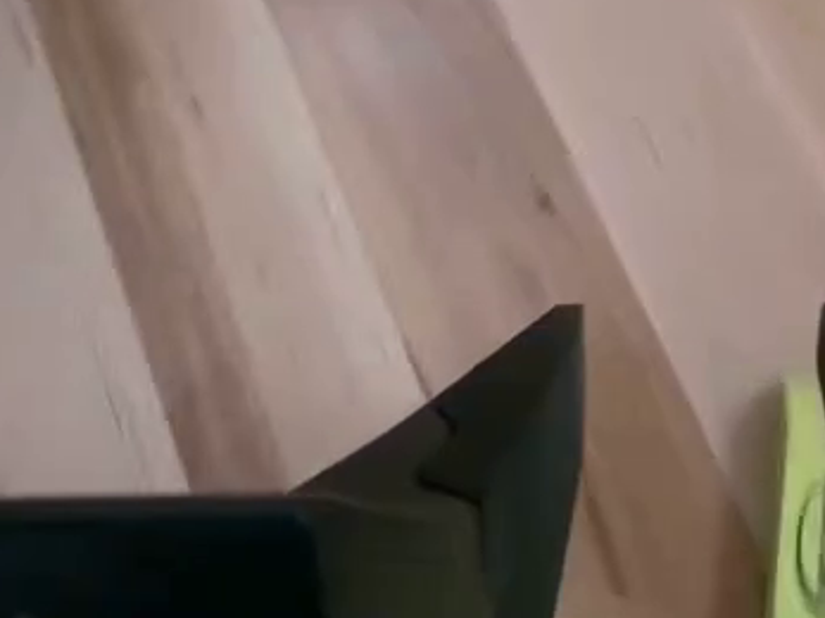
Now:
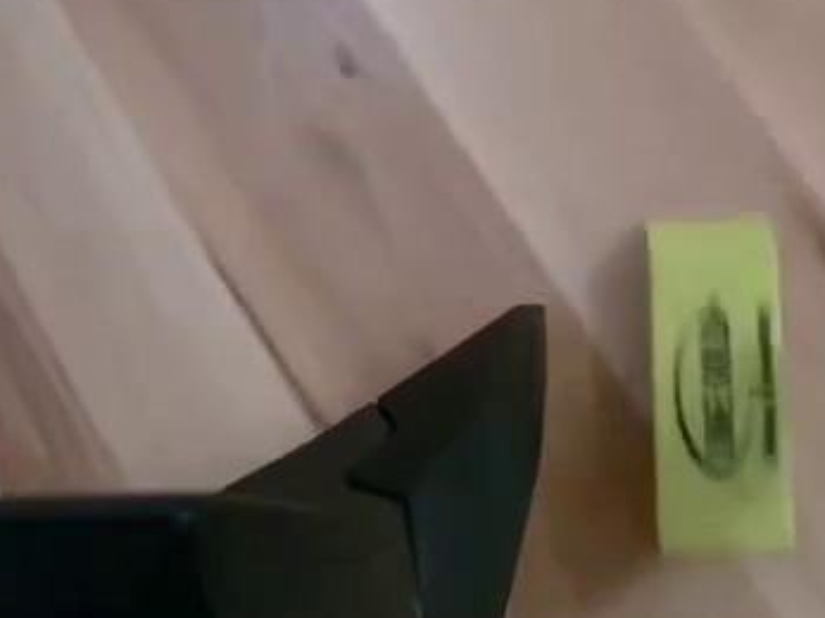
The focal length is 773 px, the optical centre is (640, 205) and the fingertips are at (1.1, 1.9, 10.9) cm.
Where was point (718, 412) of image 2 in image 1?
out of view
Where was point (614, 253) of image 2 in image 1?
[753, 404]
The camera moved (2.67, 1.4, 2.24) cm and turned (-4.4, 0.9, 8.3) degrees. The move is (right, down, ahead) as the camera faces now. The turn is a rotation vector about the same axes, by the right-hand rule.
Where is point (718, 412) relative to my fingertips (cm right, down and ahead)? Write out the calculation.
Match in image 1: out of view, so can't triangulate
Depth by eye ≈ 11.5 cm
Right of the camera = (x − centre x) × depth / focal length = (718 − 640) × 11.5 / 773 = 1.2 cm
Down from the camera = (y − centre y) × depth / focal length = (412 − 205) × 11.5 / 773 = 3.1 cm
From the fingertips = (right, down, depth) − fingertips = (1.2, 3.1, 11.5) − (1.1, 1.9, 10.9) = (0.1, 1.2, 0.6) cm
Between the fingers? maybe
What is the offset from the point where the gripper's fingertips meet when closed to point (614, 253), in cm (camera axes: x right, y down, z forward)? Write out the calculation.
Match in image 1: (753, 404)
Lens distortion: small
Corrected for the turn = (753, 404) rotated by (4.4, -0.9, -8.3) degrees = (762, 325)
Disparity in x = 762 − 614 = 148 px
Pixels from centre = 762 − 640 = 122 px
Depth = (focal length × move right − pixels from centre × move ahead) / disparity = (773 × 2.67 − 122 × 2.24) / 148 = (2063.91 − 273.28) / 148 = 1790.63 / 148 = 12.1 cm
Right of the camera = (x − centre x) × depth / focal length = (614 − 640) × 12.1 / 773 = -0.4 cm
Down from the camera = (y − centre y) × depth / focal length = (253 − 205) × 12.1 / 773 = 0.8 cm
From the fingertips = (right, down, depth) − fingertips = (-0.4, 0.8, 12.1) − (1.1, 1.9, 10.9) = (-1.5, -1.1, 1.2) cm
Between the fingers? maybe
